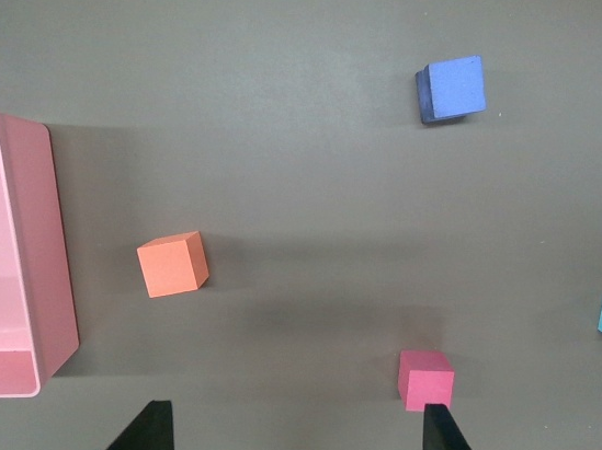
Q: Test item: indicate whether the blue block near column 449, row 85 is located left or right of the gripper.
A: right
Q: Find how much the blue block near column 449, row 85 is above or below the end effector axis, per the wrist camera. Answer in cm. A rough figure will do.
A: up: 22
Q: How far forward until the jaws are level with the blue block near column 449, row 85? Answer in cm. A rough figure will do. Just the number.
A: 32
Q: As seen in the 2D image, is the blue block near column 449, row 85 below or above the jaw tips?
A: above
